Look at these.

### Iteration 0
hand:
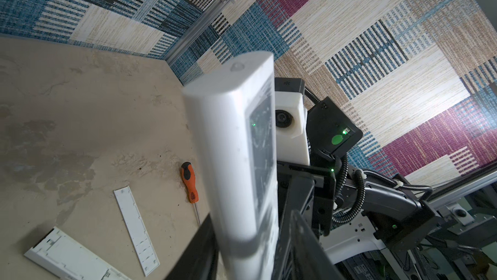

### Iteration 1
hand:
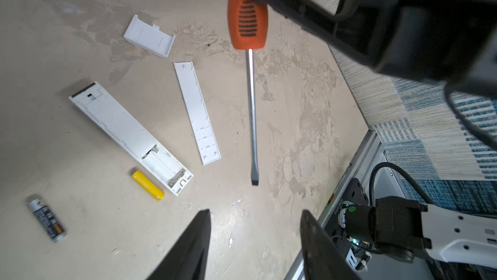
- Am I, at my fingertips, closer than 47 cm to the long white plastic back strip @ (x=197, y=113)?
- yes
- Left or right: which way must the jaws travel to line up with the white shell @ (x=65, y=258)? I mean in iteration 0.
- Looks like left.
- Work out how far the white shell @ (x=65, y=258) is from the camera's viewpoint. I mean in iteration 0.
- That's 24.0 cm.
